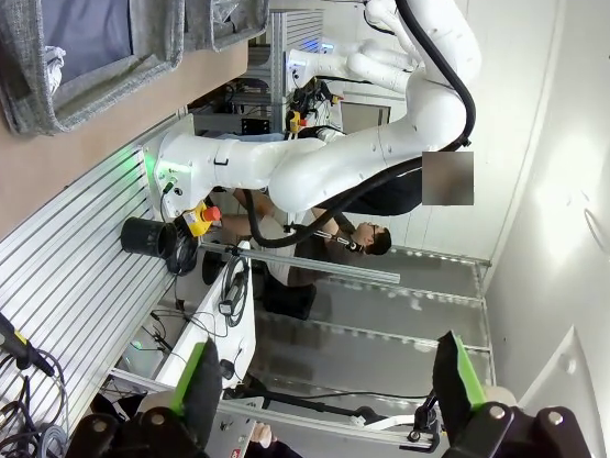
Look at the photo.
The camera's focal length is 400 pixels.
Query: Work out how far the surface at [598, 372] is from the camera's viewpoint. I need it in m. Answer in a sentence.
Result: The surface at [598, 372] appears at a camera distance of 1.62 meters.
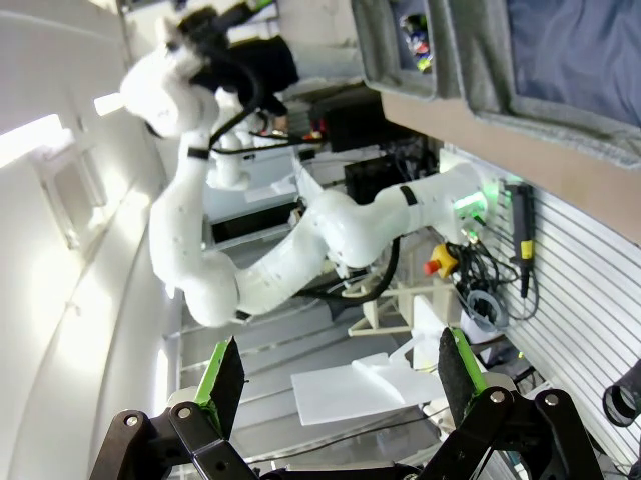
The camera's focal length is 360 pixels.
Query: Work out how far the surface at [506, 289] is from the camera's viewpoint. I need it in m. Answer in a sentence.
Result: The surface at [506, 289] appears at a camera distance of 0.83 meters.
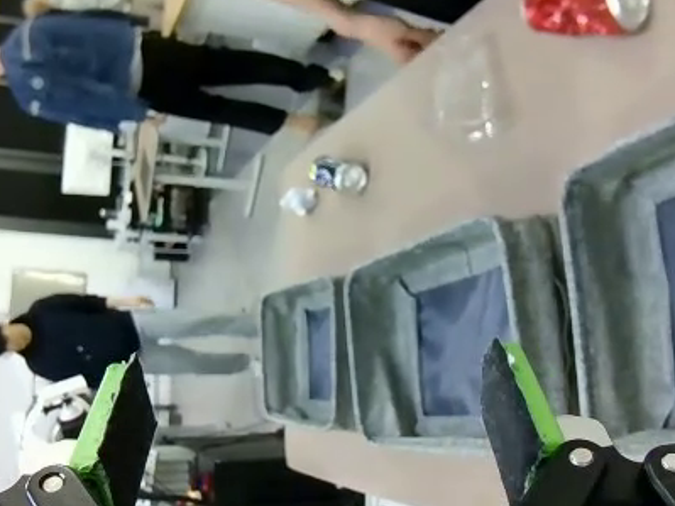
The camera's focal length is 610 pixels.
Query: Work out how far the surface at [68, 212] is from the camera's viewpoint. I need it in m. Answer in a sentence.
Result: The surface at [68, 212] appears at a camera distance of 5.55 meters.
